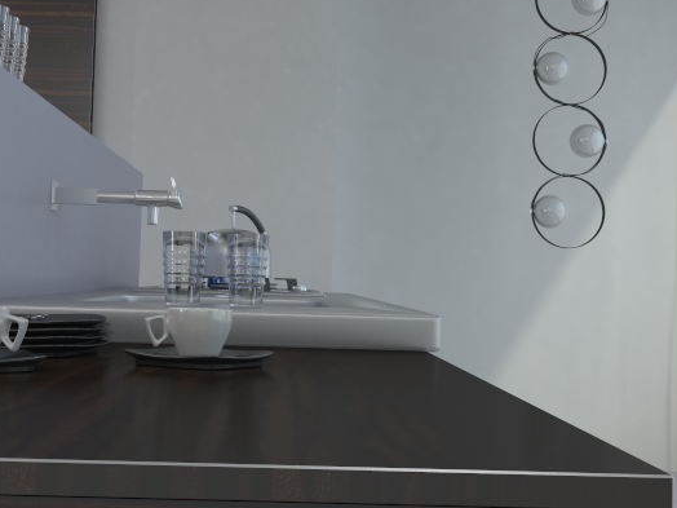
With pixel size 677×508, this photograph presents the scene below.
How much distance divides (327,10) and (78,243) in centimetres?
277

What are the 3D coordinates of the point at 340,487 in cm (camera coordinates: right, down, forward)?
(0, 13, 66)

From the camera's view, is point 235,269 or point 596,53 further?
point 596,53

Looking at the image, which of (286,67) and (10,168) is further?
(286,67)

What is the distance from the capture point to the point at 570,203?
20.0ft

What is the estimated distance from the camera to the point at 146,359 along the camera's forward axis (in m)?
1.33

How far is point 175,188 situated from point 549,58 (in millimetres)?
3367

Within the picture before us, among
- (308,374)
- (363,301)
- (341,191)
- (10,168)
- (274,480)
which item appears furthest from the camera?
(341,191)

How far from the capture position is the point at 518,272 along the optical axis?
6.08 meters

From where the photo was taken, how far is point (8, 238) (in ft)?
6.53

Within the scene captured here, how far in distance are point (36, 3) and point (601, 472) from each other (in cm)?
479

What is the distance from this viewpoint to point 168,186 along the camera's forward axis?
202 inches

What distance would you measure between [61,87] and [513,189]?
95.6 inches

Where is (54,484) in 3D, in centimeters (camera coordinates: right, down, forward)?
(-16, 13, 66)

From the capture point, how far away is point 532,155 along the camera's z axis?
20.0ft

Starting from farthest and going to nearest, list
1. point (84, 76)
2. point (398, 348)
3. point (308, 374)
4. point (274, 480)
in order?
point (84, 76) > point (398, 348) > point (308, 374) > point (274, 480)

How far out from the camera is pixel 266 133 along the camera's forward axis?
5.16 m

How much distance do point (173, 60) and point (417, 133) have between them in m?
1.51

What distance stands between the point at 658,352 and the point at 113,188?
12.4 ft

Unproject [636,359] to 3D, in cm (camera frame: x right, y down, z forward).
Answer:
(156, 55, 610)

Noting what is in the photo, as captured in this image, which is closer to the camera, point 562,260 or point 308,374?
point 308,374

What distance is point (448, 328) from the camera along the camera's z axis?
605 cm

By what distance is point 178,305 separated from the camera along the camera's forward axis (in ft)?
5.99
